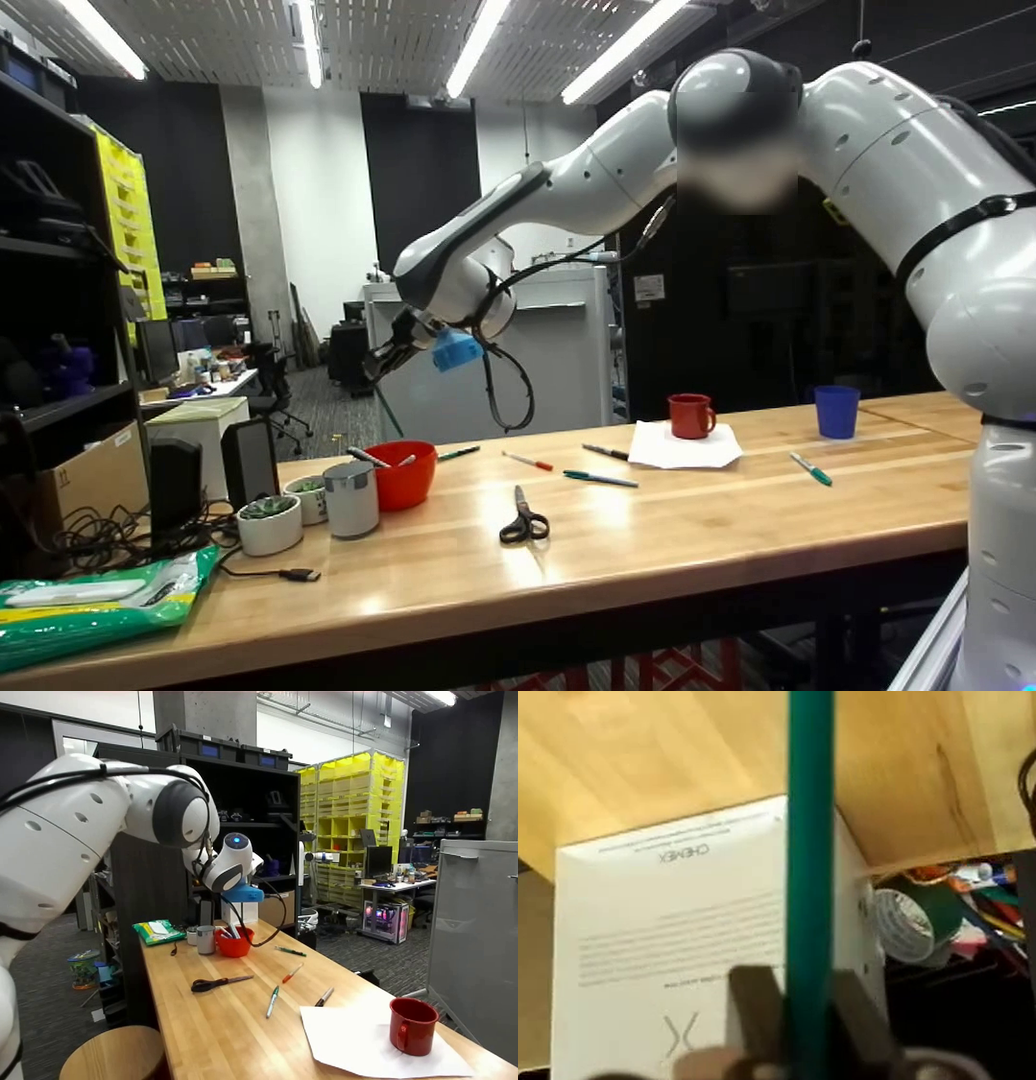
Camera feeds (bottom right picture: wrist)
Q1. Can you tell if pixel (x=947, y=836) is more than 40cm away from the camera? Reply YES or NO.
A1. YES.

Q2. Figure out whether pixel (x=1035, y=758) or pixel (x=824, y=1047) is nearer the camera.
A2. Pixel (x=824, y=1047) is closer.

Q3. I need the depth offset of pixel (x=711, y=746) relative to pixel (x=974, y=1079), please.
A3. Approximately 31.8cm.

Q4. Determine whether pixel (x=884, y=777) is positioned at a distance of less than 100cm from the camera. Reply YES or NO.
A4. YES.

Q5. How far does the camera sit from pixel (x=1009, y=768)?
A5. Roughly 48.5cm.

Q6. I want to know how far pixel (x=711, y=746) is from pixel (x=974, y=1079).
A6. Somewhere around 33.6cm.

